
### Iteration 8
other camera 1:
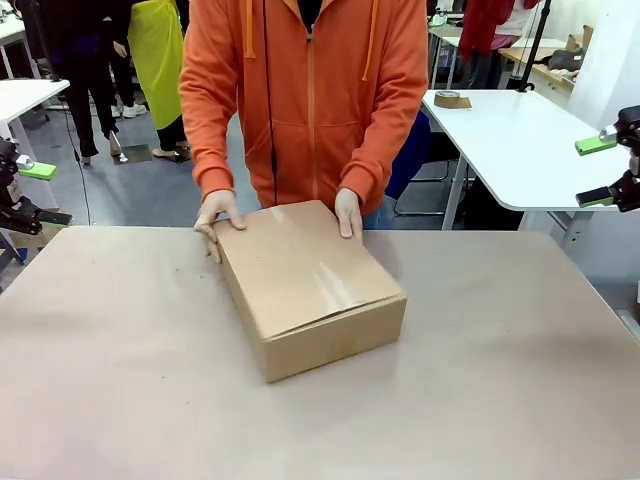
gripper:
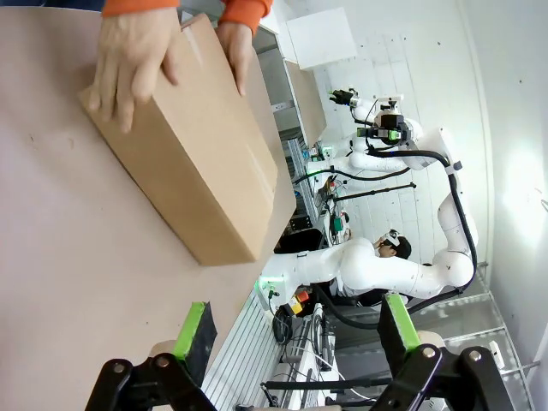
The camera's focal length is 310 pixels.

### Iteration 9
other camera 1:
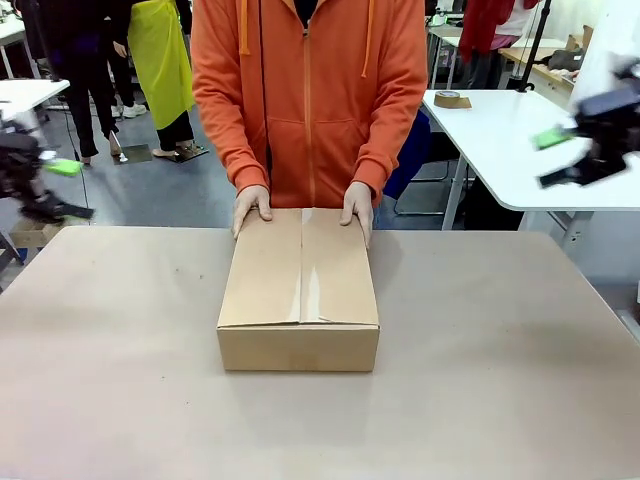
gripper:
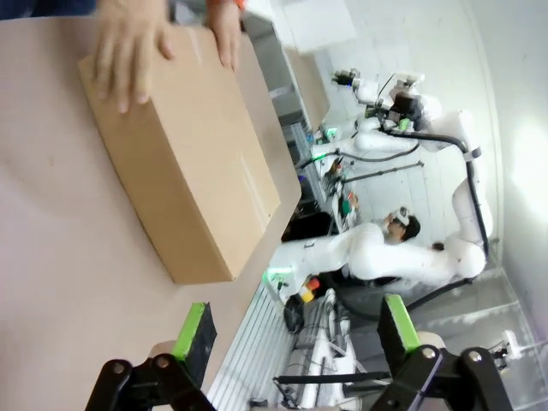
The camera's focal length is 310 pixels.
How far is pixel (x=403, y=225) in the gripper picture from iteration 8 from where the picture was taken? 3.41 m

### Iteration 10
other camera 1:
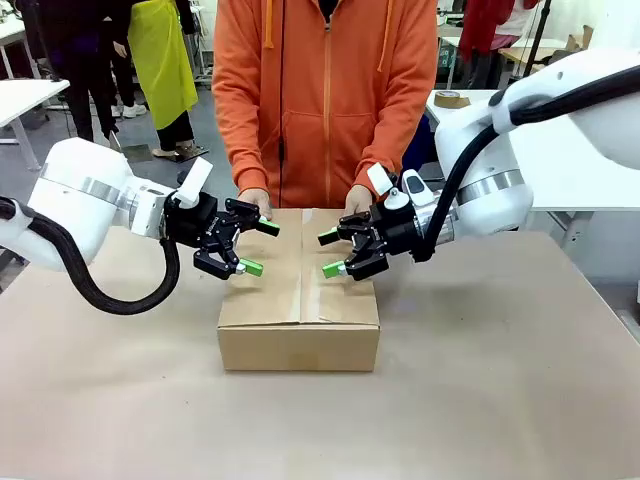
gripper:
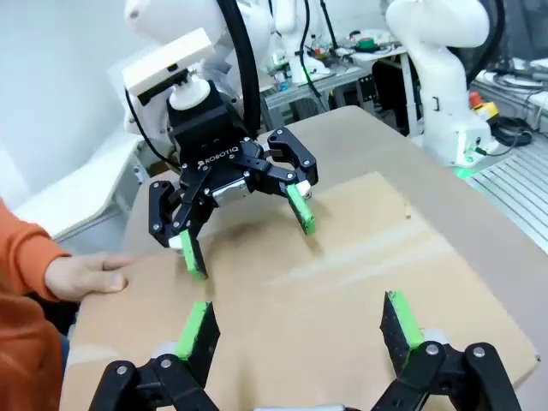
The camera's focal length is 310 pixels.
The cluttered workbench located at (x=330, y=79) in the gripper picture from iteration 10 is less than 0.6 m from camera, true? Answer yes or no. No
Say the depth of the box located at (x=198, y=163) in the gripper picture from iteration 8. 0.36 m
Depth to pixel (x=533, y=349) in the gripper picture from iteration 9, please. 2.12 m
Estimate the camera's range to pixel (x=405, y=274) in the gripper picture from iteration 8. 0.87 m
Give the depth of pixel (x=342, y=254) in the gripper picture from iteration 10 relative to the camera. 0.24 m
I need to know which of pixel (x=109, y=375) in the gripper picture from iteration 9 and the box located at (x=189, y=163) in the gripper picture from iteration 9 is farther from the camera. The box located at (x=189, y=163) in the gripper picture from iteration 9
